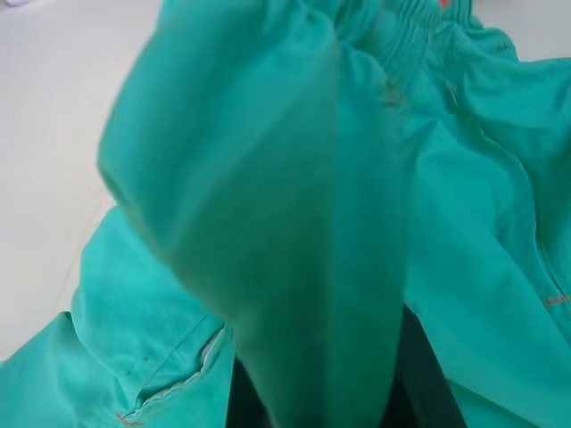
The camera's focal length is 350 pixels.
* **distance from the surface at <306, 353> to the surface at <566, 283> (centimetres):** 11.4
* **depth reading for the surface at <306, 353> (centimetres):** 6.3
* **the surface at <5, 138> depth from viewpoint (centimetres):** 32.2
* **depth of the surface at <197, 321> (centimetres):** 10.9
